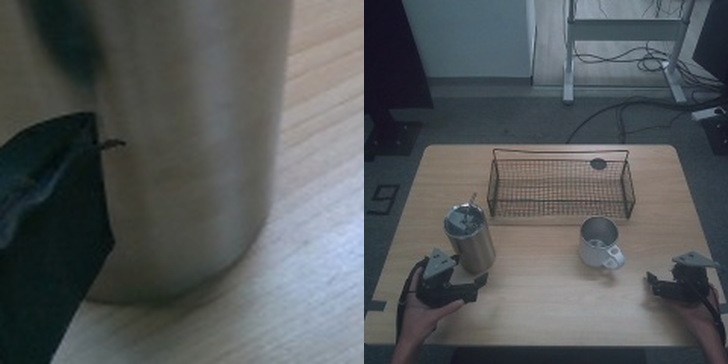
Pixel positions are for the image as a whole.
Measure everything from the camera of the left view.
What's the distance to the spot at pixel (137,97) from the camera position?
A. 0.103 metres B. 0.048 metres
A.
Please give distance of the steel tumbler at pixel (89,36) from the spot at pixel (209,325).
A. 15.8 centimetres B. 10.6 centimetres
B.
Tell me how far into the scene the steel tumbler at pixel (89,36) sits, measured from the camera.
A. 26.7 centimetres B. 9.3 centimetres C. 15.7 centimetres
B.
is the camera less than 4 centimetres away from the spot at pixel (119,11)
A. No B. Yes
A.
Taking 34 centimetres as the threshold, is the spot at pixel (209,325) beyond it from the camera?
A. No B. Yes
A.
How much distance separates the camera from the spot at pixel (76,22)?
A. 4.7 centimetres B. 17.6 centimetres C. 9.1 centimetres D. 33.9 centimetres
C.
